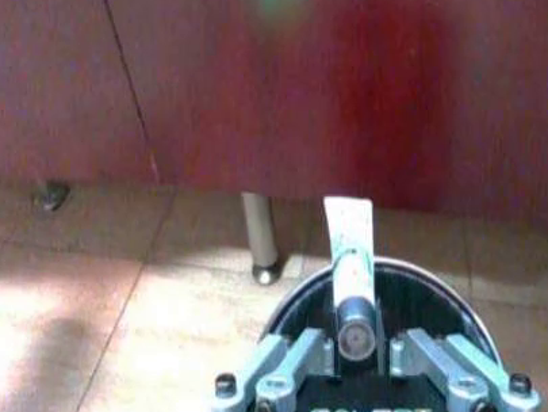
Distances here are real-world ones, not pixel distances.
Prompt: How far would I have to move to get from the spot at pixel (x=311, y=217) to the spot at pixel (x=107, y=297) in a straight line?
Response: 0.412m

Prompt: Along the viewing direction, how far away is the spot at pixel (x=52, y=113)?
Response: 0.676m

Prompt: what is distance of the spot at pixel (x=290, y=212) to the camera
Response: 0.940m

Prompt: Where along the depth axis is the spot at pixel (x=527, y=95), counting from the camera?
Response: 0.480m

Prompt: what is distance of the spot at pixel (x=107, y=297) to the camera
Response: 0.894m

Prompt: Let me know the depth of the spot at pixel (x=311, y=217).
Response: 0.931m

